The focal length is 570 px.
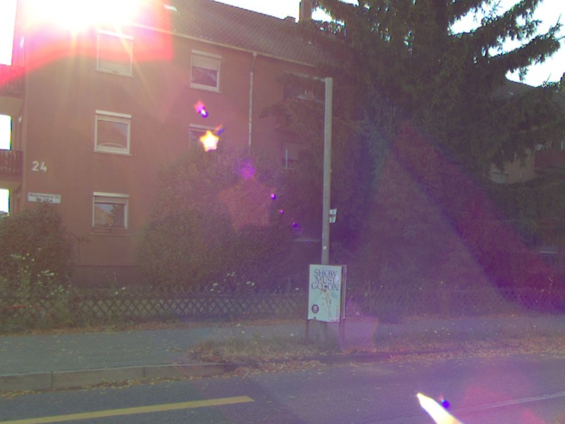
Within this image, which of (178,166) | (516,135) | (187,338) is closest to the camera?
(187,338)

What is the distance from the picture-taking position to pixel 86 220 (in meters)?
20.5

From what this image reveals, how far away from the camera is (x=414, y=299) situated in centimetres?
1338

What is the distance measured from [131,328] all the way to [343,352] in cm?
395

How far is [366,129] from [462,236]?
15.7ft

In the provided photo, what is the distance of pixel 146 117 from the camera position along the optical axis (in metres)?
21.7

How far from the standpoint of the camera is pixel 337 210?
641 inches

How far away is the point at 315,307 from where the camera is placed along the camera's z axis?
869 cm

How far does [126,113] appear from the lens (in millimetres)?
21359

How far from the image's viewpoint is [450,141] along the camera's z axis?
1649 centimetres

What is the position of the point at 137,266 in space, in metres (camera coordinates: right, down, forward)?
(-4.58, 1.67, 18.37)

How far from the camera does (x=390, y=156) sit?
16.1m

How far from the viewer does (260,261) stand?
1707 cm

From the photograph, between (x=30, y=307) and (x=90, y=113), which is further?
(x=90, y=113)

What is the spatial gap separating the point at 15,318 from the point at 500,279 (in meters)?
12.6

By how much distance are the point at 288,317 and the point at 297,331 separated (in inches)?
105

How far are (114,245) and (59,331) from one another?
11.7m

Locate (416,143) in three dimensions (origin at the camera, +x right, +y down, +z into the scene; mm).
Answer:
(3943, -1913, 16732)

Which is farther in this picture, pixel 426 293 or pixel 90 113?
pixel 90 113

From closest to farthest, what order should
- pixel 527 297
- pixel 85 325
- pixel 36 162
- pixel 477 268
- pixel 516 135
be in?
1. pixel 85 325
2. pixel 527 297
3. pixel 477 268
4. pixel 516 135
5. pixel 36 162

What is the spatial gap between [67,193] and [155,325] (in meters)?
11.3

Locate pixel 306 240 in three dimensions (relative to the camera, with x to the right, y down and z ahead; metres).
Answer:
(1.04, 1.17, 24.65)

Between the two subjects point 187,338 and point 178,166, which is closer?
point 187,338
